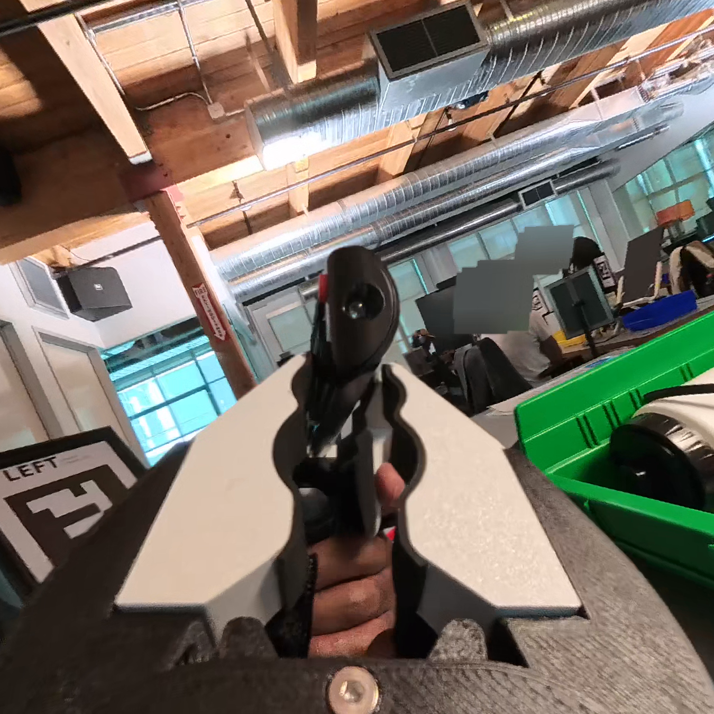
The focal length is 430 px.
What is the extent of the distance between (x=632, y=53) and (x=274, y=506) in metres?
6.217

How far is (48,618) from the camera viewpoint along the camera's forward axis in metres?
0.057

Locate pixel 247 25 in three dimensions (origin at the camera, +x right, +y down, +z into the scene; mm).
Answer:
(-723, -2118, 3040)

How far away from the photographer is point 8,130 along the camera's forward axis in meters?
2.931

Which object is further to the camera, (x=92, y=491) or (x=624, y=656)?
(x=92, y=491)

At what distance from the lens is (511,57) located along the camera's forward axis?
121.12 inches

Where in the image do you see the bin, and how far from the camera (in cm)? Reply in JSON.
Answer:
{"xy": [670, 552], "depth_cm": 18.9}

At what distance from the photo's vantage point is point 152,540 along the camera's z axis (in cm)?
6.9

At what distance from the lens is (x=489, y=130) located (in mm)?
5278

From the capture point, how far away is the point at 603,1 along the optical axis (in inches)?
121.42

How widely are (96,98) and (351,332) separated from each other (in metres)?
3.220

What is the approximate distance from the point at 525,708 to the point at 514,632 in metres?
0.012

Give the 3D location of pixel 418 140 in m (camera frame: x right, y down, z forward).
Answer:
(0.603, -2.124, 4.587)

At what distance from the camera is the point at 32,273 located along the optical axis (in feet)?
11.860

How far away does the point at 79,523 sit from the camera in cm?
58.0

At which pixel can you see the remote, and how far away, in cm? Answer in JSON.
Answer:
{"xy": [357, 327], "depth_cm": 12.7}

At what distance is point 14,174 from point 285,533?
396.2 centimetres
